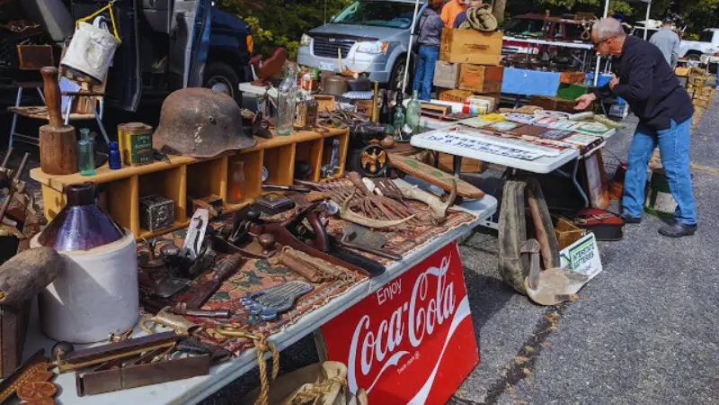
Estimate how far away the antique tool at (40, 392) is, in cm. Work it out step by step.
Opposite edges: (16, 392), (57, 392)
Real size across the view ≈ 10.4 cm
Apparent size = 57 - 16 = 41 px
Focal length ≈ 600 px
Distance from the camera = focal length · real size / apparent size = 600 · 10.4 / 41 = 152.2 cm
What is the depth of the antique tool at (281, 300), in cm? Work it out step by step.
Opposite edges: (244, 309), (313, 288)
Real size across the view ≈ 25.6 cm
Apparent size = √((313 - 244)² + (309 - 288)²) = 72 px
Distance from the camera = focal length · real size / apparent size = 600 · 25.6 / 72 = 213.3 cm
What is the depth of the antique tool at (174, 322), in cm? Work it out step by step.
Opposite edges: (139, 325), (201, 326)
Real size across the view ≈ 19.4 cm
Apparent size = √((201 - 139)² + (326 - 325)²) = 62 px
Distance from the camera = focal length · real size / apparent size = 600 · 19.4 / 62 = 187.7 cm
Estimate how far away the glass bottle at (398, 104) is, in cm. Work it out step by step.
Opposite edges: (396, 91), (400, 116)
Real size across the view ≈ 21.6 cm
Apparent size = √((400 - 396)² + (116 - 91)²) = 25 px
Distance from the camera = focal length · real size / apparent size = 600 · 21.6 / 25 = 518.4 cm
